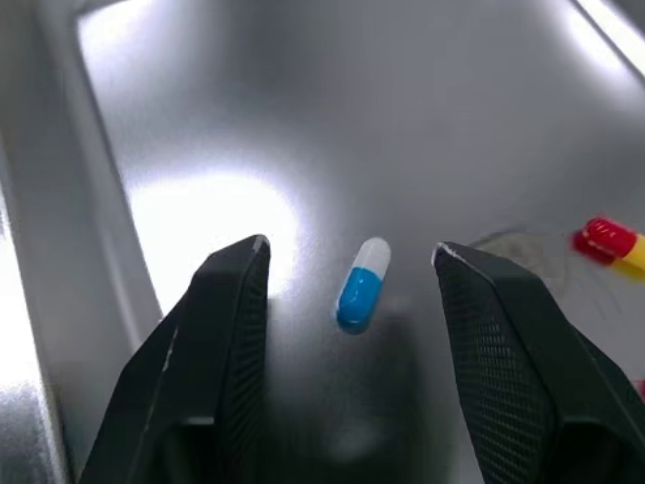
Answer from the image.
how far the spot at 363,88 from the blue-white capsule at 362,283
(Unit: cm) Answer: 6.2
How far is the spot at 465,333 to the spot at 65,380, in cm? Answer: 7.1
From this vantage point, how far off is the spot at 363,88, in cm? Answer: 14.7
From this vantage point, how far off is the spot at 457,262, in cm? Answer: 9.9
What is the distance between the camera and the blue-white capsule at 362,283, in cm? Answer: 11.8
camera to the spot at 115,399 distance pls
(Unit: cm) Answer: 6.9
